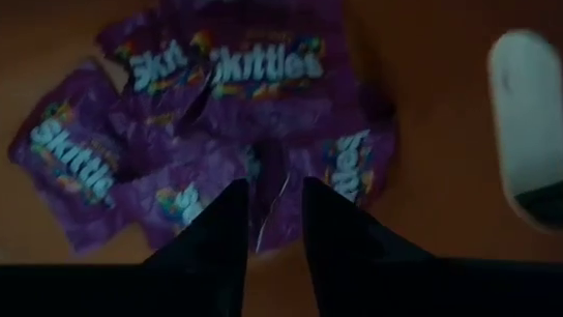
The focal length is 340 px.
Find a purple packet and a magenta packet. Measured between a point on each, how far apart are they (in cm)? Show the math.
Purple packet: pixel (168, 197), depth: about 16.5 cm
Magenta packet: pixel (348, 160), depth: about 15.7 cm
Offset in the image plane: about 8.8 cm
Depth offset = 16.5 - 15.7 = 0.8 cm
Distance = sqrt(offset in the image plane^2 + depth offset^2) = sqrt(8.8^2 + 0.8^2) = 8.8 cm
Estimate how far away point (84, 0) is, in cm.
15.3
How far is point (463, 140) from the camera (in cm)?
12.0
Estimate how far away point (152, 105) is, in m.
0.158
